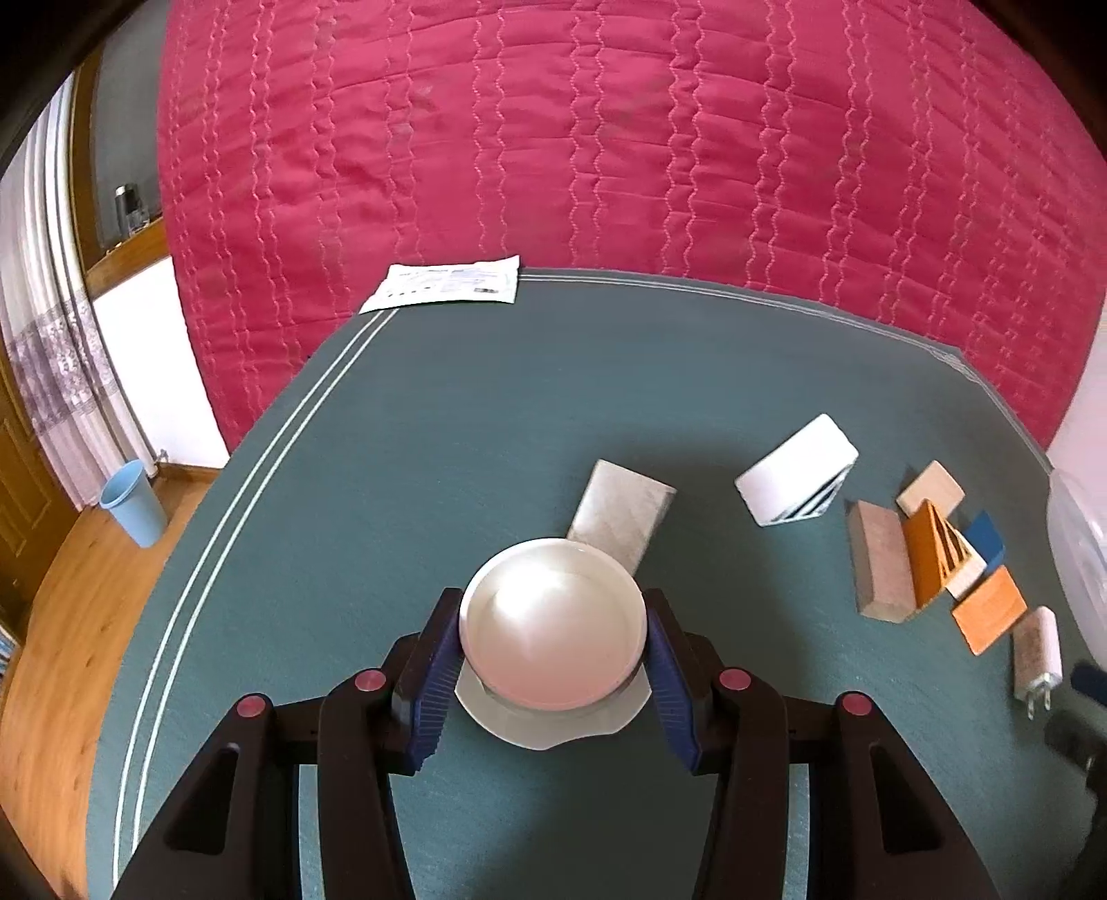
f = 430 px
1. Please tell me the depth of the small white bowl as seen from the camera.
Depth: 10.3 cm.
2. How much is the width of the small white bowl?
My estimate is 4.5 cm.
3. Tell me the distance between the camera and the white paper slip at pixel (493,279).
Estimated at 37.8 cm.
4. Which object has the greater depth, the brown block at pixel (882,570) or the quilted crimson bedspread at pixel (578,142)?
The farther one is the quilted crimson bedspread.
